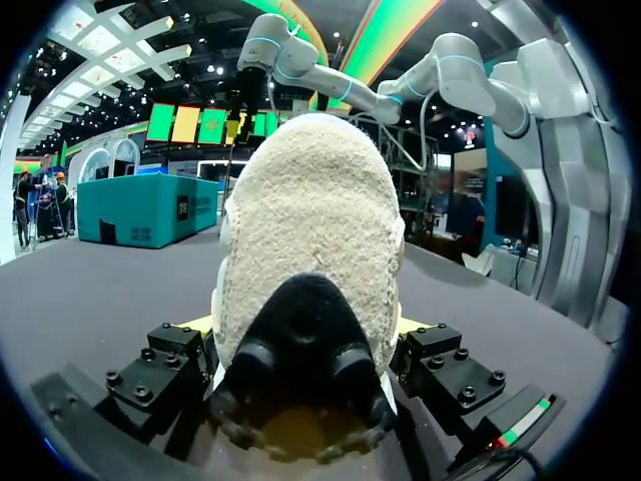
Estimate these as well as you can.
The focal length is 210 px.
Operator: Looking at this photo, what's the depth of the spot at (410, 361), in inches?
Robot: Depth: 2.9 in.
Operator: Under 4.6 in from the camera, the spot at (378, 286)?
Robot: yes
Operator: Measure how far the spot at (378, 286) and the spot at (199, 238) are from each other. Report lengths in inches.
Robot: ~18.1 in
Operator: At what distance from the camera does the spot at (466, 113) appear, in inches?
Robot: It's 128.8 in away.
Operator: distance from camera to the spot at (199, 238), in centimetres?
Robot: The spot at (199, 238) sits about 43.4 cm away.
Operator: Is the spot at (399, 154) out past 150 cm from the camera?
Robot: yes
